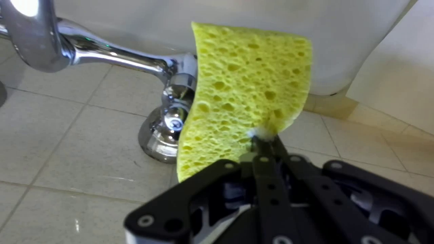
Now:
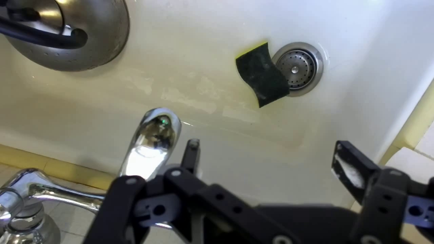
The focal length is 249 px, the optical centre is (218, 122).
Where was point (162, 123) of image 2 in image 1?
moved
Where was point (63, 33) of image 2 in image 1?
out of view
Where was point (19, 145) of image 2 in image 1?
out of view
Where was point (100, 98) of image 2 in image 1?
out of view
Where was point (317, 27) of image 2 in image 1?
out of view
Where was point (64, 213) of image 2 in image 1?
[11, 71]
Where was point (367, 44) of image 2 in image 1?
out of view
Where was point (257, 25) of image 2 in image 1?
out of view
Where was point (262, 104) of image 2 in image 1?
out of view
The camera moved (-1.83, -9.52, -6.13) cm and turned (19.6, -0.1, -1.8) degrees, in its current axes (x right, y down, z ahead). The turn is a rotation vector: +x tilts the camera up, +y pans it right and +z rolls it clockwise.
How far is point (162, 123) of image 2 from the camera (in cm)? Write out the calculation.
Match in image 1: it moved, so can't triangulate
Depth ≈ 16.7 cm
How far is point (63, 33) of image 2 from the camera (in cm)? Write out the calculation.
Match in image 1: out of view, so can't triangulate
Depth ≈ 36.7 cm
